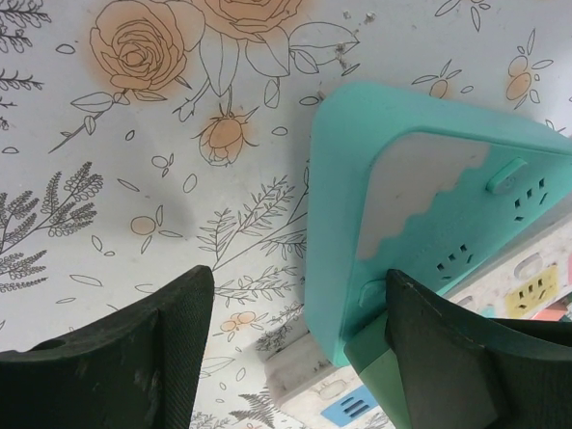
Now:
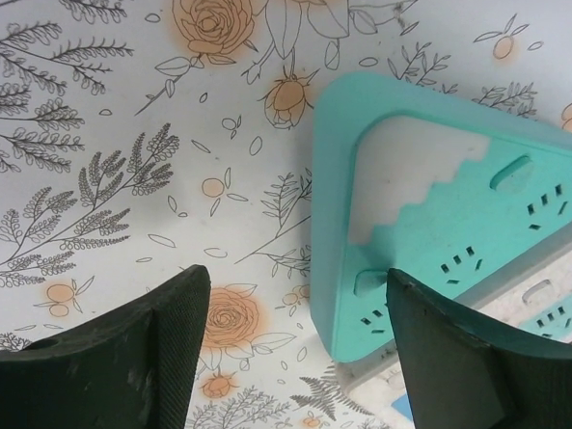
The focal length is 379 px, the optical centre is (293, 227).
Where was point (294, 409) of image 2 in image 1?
[233, 423]
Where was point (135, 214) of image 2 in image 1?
[53, 255]
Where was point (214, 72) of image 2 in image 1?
[142, 109]
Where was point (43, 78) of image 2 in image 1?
out of view
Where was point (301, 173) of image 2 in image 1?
[239, 208]
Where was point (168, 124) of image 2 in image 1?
[89, 163]
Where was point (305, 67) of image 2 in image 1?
[243, 105]
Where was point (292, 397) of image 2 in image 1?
[231, 413]
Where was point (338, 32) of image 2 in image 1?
[278, 70]
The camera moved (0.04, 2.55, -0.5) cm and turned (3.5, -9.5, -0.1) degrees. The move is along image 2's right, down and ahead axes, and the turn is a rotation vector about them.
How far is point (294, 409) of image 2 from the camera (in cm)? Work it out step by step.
In image 1: (233, 423)
Lens distortion: small
With the camera's turn undone = (233, 423) rotated by (-3.5, 9.5, 0.1) degrees = (295, 451)
Parallax in y = 451 - 409 = 42 px
Pixels from centre = 451 - 227 = 224 px
Depth = (focal length * move down - pixels from centre * move ahead) / parallax = (379 * 2.55 - 224 * (-0.5)) / 42 = (966.45 - (-112)) / 42 = 1078.45 / 42 = 25.7 cm
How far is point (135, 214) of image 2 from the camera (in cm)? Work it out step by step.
In image 1: (53, 255)
Lens distortion: small
With the camera's turn undone = (53, 255) rotated by (-3.5, 9.5, 0.1) degrees = (132, 275)
Parallax in y = 275 - 214 = 61 px
Pixels from centre = 275 - 227 = 48 px
Depth = (focal length * move down - pixels from centre * move ahead) / parallax = (379 * 2.55 - 48 * (-0.5)) / 61 = (966.45 - (-24)) / 61 = 990.45 / 61 = 16.2 cm
